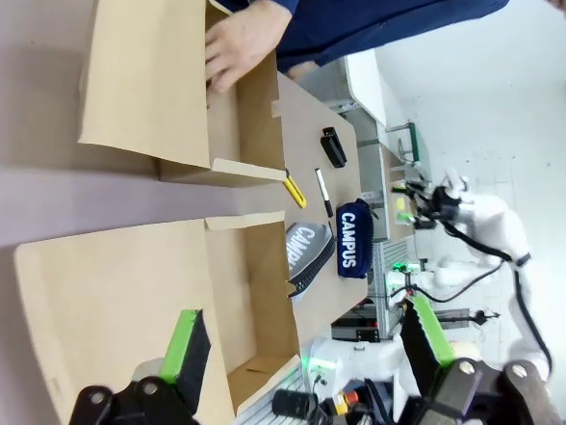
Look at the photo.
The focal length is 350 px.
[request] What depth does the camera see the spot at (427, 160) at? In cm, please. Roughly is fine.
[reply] approximately 256 cm
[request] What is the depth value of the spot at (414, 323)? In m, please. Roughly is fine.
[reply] approximately 0.12 m
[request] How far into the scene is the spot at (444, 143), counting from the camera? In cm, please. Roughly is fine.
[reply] approximately 323 cm
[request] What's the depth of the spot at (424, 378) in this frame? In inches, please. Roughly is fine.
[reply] approximately 4 in
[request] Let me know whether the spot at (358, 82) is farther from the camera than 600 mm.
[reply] yes
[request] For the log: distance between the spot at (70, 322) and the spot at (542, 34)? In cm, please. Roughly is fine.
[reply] approximately 309 cm
